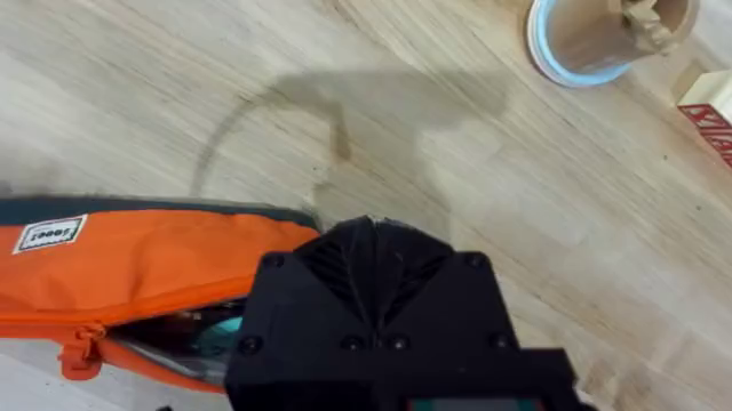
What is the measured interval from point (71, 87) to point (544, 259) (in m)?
0.354

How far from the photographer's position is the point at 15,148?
26.9cm

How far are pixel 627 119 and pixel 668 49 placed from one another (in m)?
0.090

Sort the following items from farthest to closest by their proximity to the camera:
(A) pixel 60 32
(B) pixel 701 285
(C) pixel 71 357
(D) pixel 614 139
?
(B) pixel 701 285 → (D) pixel 614 139 → (A) pixel 60 32 → (C) pixel 71 357

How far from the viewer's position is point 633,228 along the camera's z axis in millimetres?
332

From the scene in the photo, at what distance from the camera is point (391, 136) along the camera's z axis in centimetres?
29.7

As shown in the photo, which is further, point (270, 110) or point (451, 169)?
point (451, 169)

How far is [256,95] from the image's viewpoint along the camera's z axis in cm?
28.2

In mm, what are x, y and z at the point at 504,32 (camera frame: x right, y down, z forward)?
(95, -118, 295)

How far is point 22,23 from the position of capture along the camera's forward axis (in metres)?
0.258

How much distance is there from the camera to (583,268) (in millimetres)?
332

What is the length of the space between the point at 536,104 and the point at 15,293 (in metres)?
0.337

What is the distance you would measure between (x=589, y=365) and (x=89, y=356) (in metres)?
0.356

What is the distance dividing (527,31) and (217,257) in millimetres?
247

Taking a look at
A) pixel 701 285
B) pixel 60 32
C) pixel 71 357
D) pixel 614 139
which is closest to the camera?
pixel 71 357

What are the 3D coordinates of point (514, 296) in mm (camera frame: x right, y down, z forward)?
(112, 76, 329)

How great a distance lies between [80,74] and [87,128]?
0.034m

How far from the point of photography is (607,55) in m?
0.248

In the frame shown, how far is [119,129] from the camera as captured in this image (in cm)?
27.5

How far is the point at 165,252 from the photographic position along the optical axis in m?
0.221

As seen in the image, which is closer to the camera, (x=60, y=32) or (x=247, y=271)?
(x=247, y=271)

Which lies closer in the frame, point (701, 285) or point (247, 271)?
point (247, 271)

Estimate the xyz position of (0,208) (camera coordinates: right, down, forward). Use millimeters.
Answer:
(-242, 6, 273)
